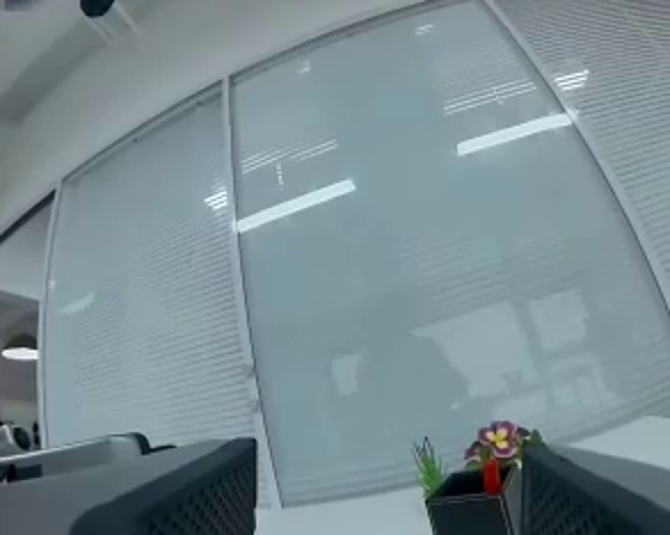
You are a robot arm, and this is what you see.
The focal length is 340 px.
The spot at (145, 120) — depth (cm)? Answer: The depth is 142.4 cm.
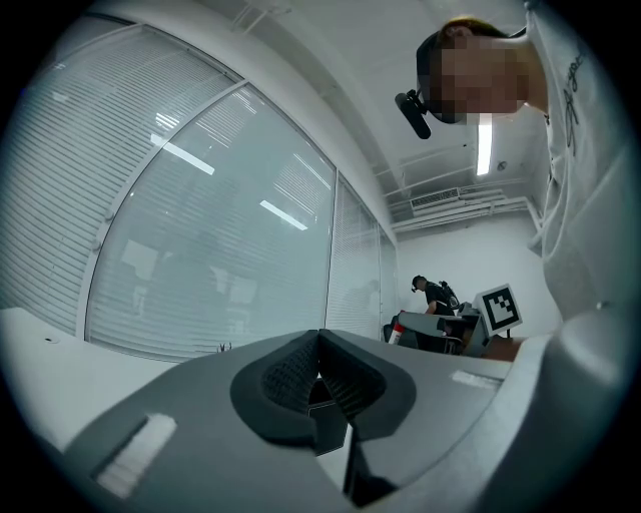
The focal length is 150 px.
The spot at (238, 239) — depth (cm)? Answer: The depth is 58.2 cm.
